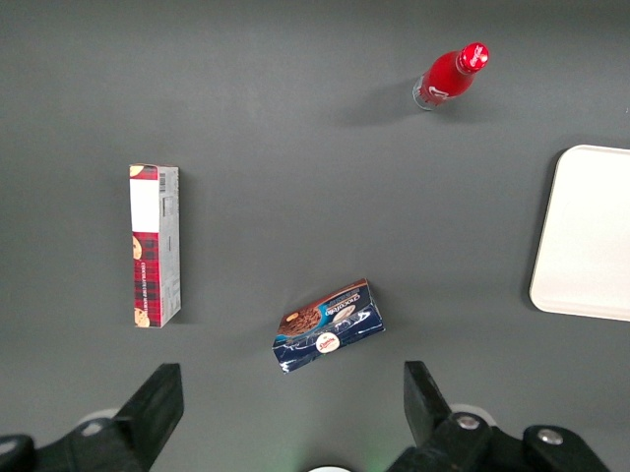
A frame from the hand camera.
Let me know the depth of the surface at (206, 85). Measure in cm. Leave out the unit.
55.3
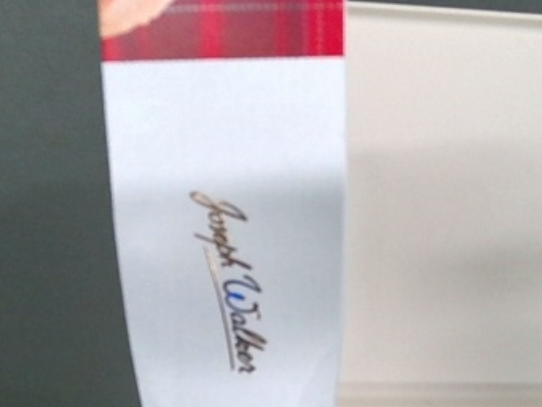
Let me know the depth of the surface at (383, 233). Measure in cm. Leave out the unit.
39.4
